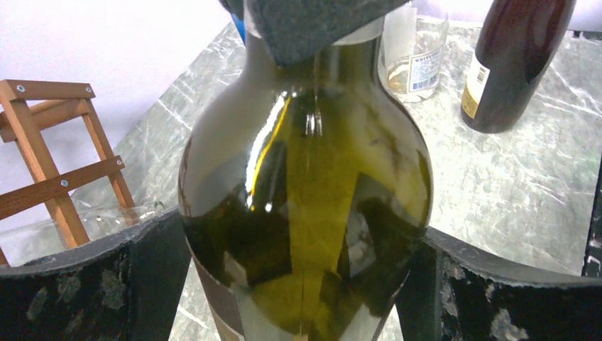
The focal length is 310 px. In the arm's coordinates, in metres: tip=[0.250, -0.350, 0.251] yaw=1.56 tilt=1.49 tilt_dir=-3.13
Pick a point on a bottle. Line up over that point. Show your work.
Bottle: pixel (525, 25)
Going straight down, the gripper lands at: (343, 305)
Gap right in the image ~ 0.208 m
Gap up in the image ~ 0.213 m
Image right, in the arm's axes = (cos(yaw), sin(yaw)) = (cos(1.56), sin(1.56)) = (0.011, 1.000)
Image up, in the arm's axes = (-sin(yaw), cos(yaw)) = (-1.000, 0.011)
Move = gap right * image right + gap up * image up = 0.208 * (0.011, 1.000) + 0.213 * (-1.000, 0.011) = (-0.211, 0.210) m
Goal = tip + move = (0.250, -0.350) + (-0.211, 0.210) = (0.039, -0.140) m
Distance to move = sqrt((-0.211)**2 + 0.210**2) = 0.298 m
Already lined up (within 0.02 m)? 0.298 >= 0.02, so no
